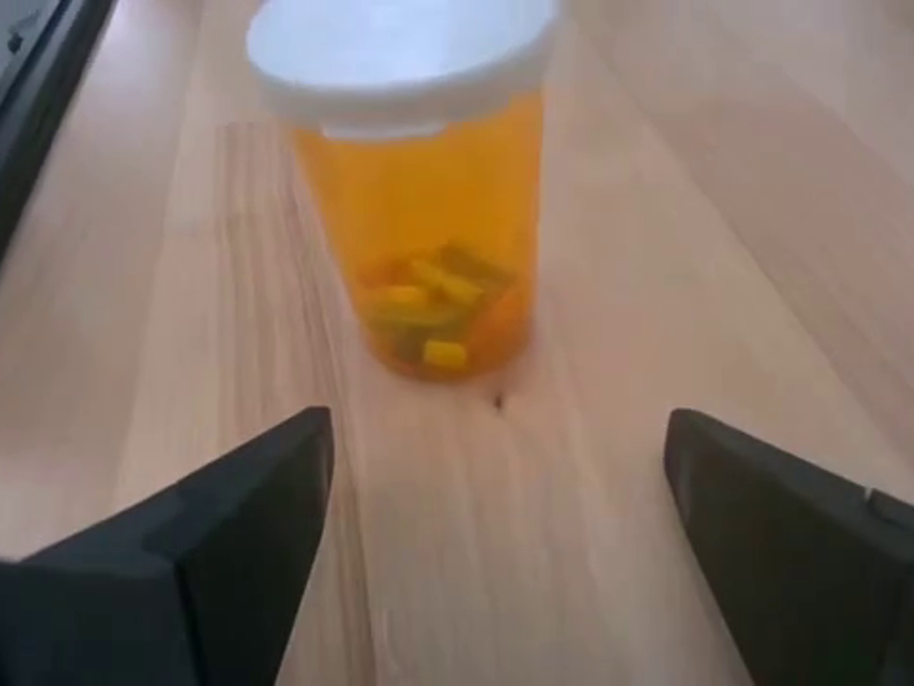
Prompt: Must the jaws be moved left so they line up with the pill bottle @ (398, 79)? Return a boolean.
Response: true

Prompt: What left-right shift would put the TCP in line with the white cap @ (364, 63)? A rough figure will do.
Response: 2 cm to the left

